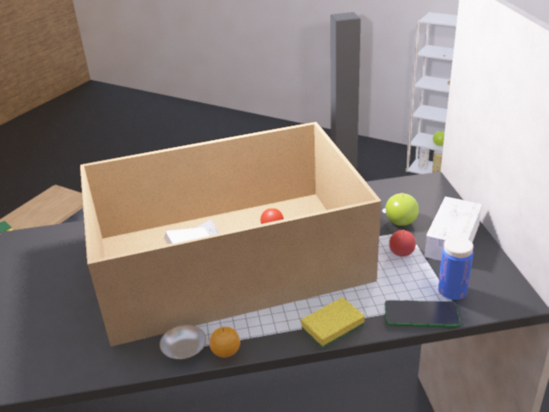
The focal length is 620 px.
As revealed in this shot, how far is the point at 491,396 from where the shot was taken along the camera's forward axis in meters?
1.689

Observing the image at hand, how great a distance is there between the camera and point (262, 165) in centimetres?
163.5

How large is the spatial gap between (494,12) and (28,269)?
4.090 feet

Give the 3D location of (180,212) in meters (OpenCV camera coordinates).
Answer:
(-0.247, 0.017, 1.639)

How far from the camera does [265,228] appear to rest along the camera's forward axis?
125.1cm

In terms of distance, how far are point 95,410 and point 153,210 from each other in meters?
1.028

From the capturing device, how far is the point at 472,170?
161.2cm

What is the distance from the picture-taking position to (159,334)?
51.82 inches

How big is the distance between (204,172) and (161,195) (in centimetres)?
12.5

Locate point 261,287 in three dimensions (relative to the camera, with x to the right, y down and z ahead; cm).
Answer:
(-2.8, 17.3, 132.9)

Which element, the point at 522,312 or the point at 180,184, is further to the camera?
the point at 180,184

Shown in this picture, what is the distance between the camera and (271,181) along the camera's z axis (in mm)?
1670

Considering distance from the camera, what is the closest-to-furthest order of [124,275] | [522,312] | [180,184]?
[124,275] < [522,312] < [180,184]

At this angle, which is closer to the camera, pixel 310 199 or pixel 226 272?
pixel 226 272

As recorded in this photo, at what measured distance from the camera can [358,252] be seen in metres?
1.358

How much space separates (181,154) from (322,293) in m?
0.495

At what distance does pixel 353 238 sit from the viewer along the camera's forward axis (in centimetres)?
133.2

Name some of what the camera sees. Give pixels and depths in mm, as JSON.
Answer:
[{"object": "box", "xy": [452, 225], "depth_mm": 1479}, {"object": "jar", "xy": [455, 268], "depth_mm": 1303}, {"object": "phone", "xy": [422, 313], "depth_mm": 1316}, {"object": "sponge", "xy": [332, 322], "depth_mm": 1283}]
